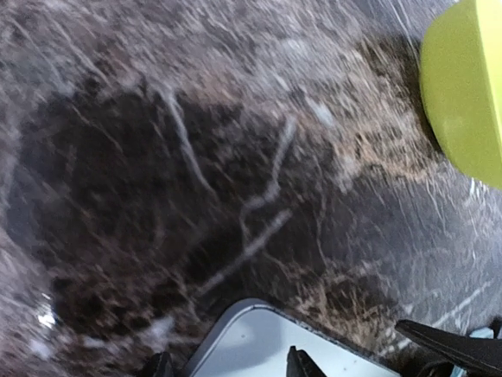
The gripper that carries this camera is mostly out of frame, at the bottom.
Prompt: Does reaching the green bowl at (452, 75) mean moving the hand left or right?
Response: Right

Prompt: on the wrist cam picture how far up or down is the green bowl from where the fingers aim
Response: Up by 101mm

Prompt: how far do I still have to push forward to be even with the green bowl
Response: Roughly 43mm

